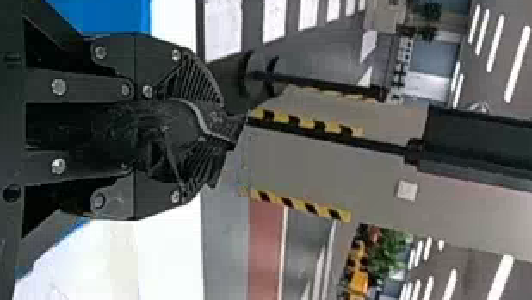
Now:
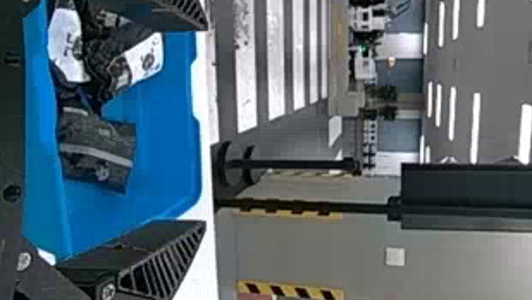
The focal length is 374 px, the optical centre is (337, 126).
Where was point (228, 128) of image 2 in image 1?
[252, 36]
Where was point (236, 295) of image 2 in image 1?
[248, 199]
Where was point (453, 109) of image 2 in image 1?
[498, 39]
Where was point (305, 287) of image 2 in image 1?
[314, 204]
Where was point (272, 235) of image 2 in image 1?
[288, 151]
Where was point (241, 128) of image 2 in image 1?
[267, 37]
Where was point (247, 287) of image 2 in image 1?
[259, 194]
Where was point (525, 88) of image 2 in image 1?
out of view
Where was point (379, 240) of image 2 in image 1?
[393, 173]
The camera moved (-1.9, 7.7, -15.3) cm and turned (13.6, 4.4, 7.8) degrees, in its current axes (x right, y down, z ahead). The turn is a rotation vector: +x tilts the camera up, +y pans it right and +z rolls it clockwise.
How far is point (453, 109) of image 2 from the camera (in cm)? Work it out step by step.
Match in image 1: (498, 39)
Lens distortion: small
With the camera's turn undone = (498, 39) rotated by (-13.6, -4.4, -7.8) degrees = (454, 112)
Disparity in y = 112 - 109 = 3 px, too small to triangulate
Estimated depth ≈ 845.4 cm
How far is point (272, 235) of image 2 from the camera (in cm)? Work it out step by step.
Match in image 1: (288, 151)
Lens distortion: small
With the camera's turn undone = (288, 151) rotated by (-13.6, -4.4, -7.8) degrees = (266, 253)
Disparity in y = 253 - 235 = 18 px
Pixels from centre = 253 - 126 = 127 px
Depth = (focal length * move down - pixels from centre * move ahead) / disparity = (374 * 7.7 - 127 * (-15.3)) / 18 = (2879.8 - (-1943.1)) / 18 = 4822.9 / 18 = 267.9 cm
